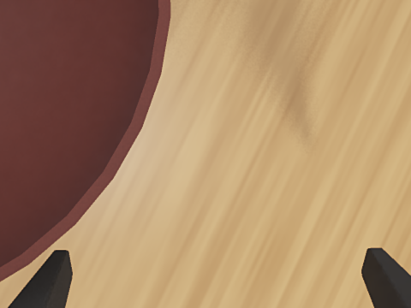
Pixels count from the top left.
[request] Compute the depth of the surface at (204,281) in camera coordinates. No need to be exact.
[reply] 16 cm
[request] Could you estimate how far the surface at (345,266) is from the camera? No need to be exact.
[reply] 17 cm
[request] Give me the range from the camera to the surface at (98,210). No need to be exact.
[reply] 16 cm
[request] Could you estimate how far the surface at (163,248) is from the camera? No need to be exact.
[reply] 16 cm
